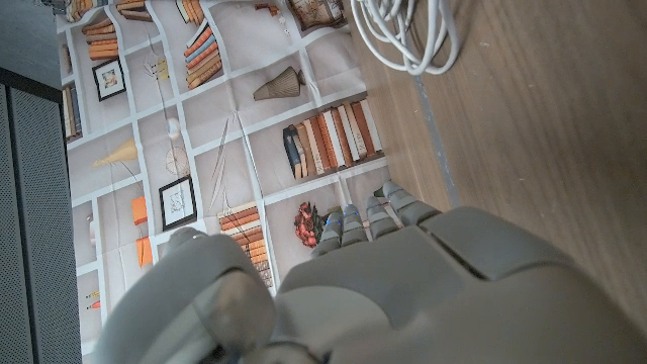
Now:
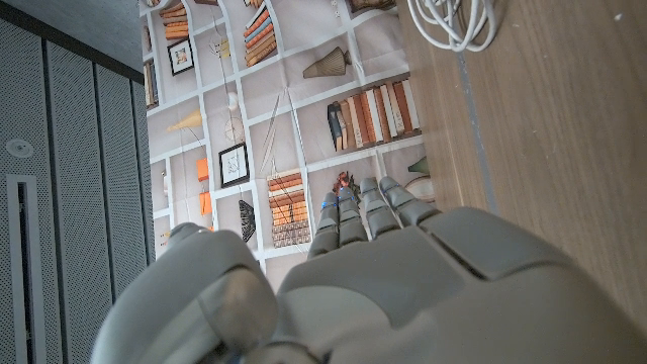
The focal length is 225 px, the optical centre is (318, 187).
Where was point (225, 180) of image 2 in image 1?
[168, 221]
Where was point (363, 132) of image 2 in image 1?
[323, 157]
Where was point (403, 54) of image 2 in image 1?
[359, 72]
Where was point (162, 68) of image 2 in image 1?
[86, 92]
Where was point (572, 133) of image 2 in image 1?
[581, 192]
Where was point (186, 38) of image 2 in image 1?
[115, 58]
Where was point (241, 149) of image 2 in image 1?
[185, 183]
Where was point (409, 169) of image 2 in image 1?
[375, 194]
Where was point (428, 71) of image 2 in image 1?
[385, 91]
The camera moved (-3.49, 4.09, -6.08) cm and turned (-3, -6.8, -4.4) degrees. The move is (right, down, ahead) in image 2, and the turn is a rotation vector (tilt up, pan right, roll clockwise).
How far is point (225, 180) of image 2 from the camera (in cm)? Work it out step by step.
Match in image 1: (168, 221)
Lens distortion: small
Corrected for the turn = (168, 221) rotated by (3, 6.8, 4.4) degrees = (203, 197)
Disparity in x = 203 - 225 = -22 px
Pixels from centre = 203 - 318 = -115 px
Depth = (focal length * move right - pixels from centre * move ahead) / disparity = (225 * (-3.49) - (-115) * (-6.08)) / (-22) = (-785.25 - 699.2) / (-22) = -1484.45 / (-22) = 67.5 cm
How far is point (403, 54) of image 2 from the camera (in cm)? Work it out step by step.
Match in image 1: (359, 72)
Lens distortion: small, but non-square pixels can throw off triangulation
Estimated depth ~ 56.2 cm
